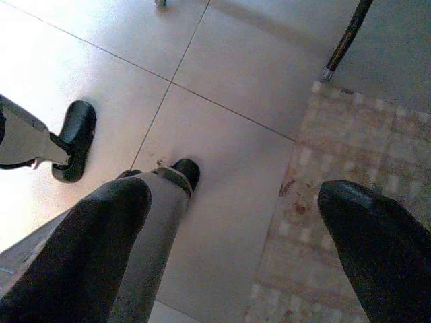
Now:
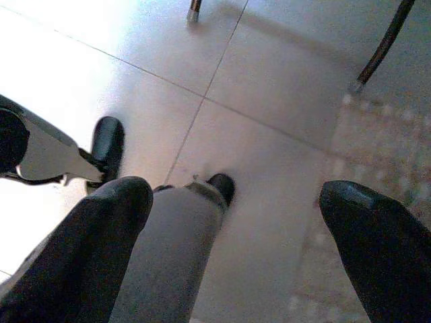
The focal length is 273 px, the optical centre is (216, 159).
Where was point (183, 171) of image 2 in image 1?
[149, 156]
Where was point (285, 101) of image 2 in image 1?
[253, 87]
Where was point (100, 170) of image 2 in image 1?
[67, 153]
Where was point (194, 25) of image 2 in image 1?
[162, 8]
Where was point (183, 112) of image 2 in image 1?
[150, 97]
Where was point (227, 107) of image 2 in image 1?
[194, 92]
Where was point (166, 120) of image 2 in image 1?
[133, 105]
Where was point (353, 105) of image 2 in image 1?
[322, 93]
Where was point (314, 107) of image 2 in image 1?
[282, 94]
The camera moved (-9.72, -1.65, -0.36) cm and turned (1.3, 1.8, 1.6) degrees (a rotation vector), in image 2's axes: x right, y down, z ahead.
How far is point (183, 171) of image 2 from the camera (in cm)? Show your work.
Match in image 1: (149, 156)
Lens distortion: small
Corrected for the turn = (149, 156) rotated by (-1.3, -1.8, -1.6) degrees = (140, 164)
Shift in x = 140 - 183 = -43 px
Pixels from centre = 140 - 216 = -76 px
Depth = (focal length · move right - pixels from centre · move ahead) / shift = (273 · (-9.72) - (-76) · (-0.36)) / (-43) = (-2653.56 - 27.36) / (-43) = -2680.92 / (-43) = 62.3 cm
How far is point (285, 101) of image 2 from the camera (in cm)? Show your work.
Match in image 1: (253, 87)
Lens distortion: small
Corrected for the turn = (253, 87) rotated by (-1.3, -1.8, -1.6) degrees = (242, 93)
Shift in x = 242 - 285 = -43 px
Pixels from centre = 242 - 216 = 26 px
Depth = (focal length · move right - pixels from centre · move ahead) / shift = (273 · (-9.72) - 26 · (-0.36)) / (-43) = (-2653.56 - (-9.36)) / (-43) = -2644.2 / (-43) = 61.5 cm
